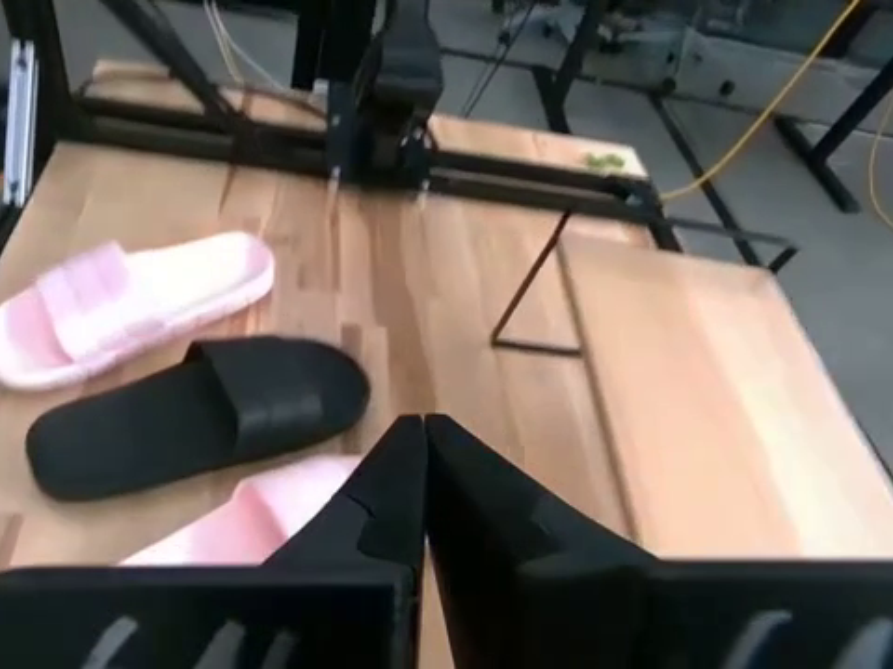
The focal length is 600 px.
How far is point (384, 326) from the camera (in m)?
0.587
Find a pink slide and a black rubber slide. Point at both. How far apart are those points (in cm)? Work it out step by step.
Pink slide: at (119, 300), depth ≈ 47.4 cm
Black rubber slide: at (259, 396), depth ≈ 43.9 cm
Offset across the image ≈ 13.8 cm
Depth offset = 47.4 − 43.9 = 3.5 cm
Straight-line distance = √(offset across the image² + depth offset²) = √(13.8² + 3.5²) = 14.2 cm
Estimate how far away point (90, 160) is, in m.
0.652
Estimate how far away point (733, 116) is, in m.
3.099
